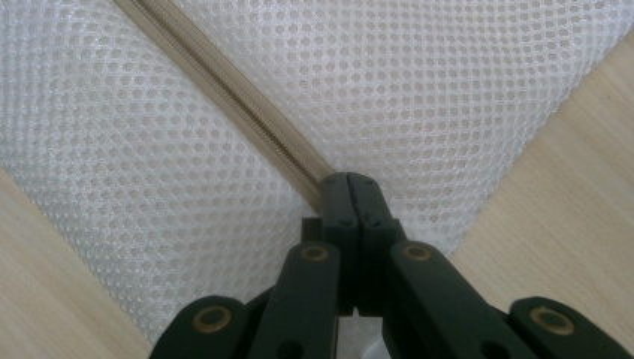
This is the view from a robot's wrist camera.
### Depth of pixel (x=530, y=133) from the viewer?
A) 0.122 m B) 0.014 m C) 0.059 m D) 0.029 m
A) 0.122 m

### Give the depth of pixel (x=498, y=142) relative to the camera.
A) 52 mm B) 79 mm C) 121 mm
C) 121 mm

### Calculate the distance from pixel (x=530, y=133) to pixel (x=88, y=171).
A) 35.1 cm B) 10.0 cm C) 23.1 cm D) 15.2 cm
D) 15.2 cm

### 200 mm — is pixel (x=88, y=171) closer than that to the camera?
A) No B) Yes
B) Yes

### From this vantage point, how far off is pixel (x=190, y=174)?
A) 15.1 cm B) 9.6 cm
B) 9.6 cm

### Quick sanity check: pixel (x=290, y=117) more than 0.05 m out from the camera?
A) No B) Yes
B) Yes

